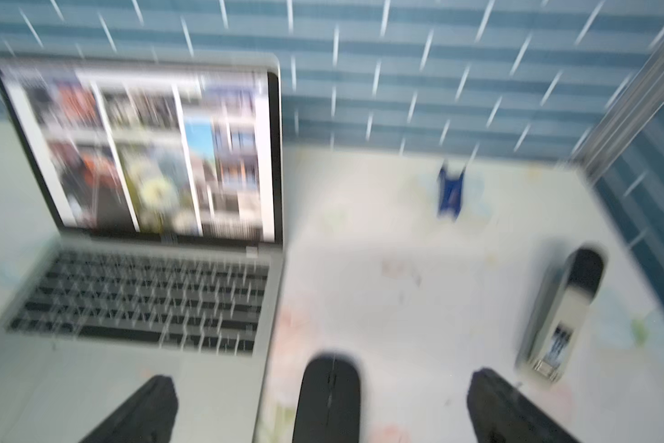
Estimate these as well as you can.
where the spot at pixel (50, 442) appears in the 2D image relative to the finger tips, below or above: below
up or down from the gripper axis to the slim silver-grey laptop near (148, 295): down
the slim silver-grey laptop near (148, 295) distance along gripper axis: 22 cm
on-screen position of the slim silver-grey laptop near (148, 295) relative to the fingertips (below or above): above
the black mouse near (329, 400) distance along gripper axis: 12 cm
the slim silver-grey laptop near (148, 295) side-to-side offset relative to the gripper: left: 20 cm
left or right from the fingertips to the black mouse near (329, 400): right
